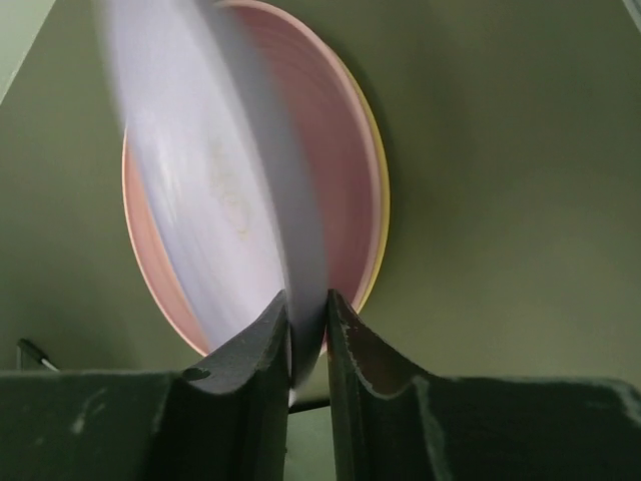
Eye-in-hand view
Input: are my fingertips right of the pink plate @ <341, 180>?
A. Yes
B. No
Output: B.
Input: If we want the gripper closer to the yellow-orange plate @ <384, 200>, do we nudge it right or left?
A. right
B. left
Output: A.
